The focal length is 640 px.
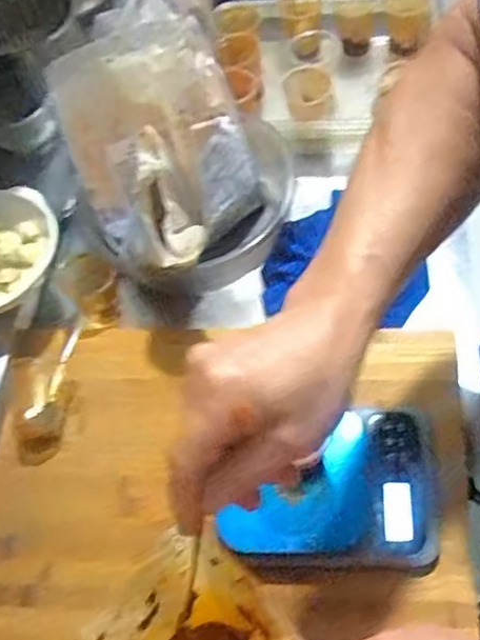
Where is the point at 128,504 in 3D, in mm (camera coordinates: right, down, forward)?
(-108, 182, 630)

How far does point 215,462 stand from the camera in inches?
12.95

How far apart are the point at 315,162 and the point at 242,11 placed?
24.1 centimetres

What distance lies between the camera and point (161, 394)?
68.2 centimetres

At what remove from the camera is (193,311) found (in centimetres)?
76.8

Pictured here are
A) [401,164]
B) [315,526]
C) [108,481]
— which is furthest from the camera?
[108,481]

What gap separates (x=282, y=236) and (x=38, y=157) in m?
0.337

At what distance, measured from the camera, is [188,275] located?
2.404 feet

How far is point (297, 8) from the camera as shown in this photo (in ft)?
2.898

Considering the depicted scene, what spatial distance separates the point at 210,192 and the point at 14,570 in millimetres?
432

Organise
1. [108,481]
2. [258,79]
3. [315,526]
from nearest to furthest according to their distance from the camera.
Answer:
[315,526], [108,481], [258,79]

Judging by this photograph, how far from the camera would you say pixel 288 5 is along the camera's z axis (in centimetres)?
89.0

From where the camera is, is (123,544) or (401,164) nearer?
(401,164)

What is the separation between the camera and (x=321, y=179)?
83.8cm

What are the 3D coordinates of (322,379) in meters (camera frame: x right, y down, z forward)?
(0.043, 0.031, 0.324)

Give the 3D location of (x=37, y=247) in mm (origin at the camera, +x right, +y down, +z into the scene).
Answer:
(-222, -79, 741)

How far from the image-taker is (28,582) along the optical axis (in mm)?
614

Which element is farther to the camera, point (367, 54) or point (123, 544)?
point (367, 54)

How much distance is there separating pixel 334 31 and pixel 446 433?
1.853 ft

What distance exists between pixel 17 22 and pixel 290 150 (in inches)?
15.36

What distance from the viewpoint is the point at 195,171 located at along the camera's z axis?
2.240 ft

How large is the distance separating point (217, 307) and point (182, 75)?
261 mm
